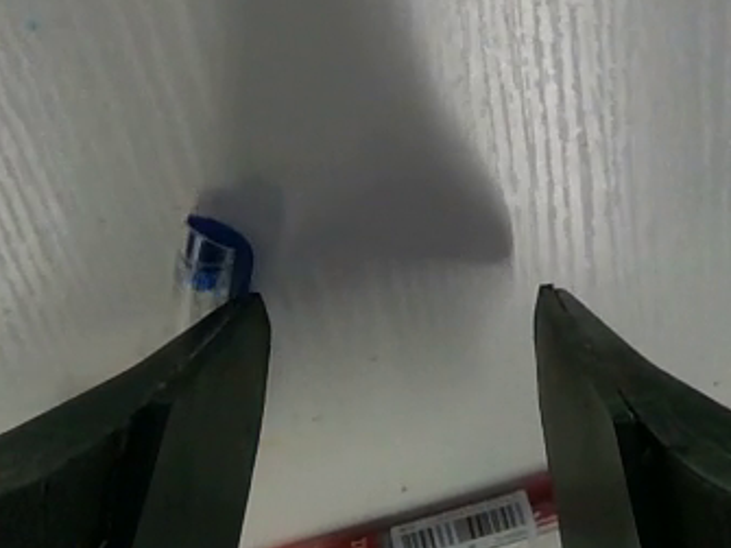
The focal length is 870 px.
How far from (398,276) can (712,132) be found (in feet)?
0.203

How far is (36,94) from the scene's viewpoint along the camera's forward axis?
0.133 metres

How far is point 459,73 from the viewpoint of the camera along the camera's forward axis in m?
0.139

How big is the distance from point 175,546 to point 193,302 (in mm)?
62

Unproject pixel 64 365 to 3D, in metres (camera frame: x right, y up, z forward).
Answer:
(-0.053, -0.016, 0.158)

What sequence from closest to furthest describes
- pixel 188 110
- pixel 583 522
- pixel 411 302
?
pixel 583 522
pixel 188 110
pixel 411 302

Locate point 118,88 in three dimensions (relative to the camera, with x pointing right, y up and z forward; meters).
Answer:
(-0.038, 0.029, 0.134)

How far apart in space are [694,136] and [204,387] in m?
0.096

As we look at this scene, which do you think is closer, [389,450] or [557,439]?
[557,439]

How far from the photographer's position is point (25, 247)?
5.75 inches

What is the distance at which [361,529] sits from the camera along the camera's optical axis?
186mm

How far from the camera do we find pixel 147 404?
0.316 ft

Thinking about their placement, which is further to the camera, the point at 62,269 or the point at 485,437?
the point at 485,437

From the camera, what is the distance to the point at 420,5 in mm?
132

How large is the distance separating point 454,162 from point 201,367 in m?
0.060

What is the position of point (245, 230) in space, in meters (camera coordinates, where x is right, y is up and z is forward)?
(-0.020, 0.008, 0.149)

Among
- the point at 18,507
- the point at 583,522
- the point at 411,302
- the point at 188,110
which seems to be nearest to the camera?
the point at 18,507

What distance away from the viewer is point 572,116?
0.474 ft

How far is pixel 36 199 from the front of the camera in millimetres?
142

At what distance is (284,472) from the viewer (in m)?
0.176

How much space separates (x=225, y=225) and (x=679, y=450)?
0.091 metres

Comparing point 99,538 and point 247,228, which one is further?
point 247,228

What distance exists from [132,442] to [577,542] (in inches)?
2.17
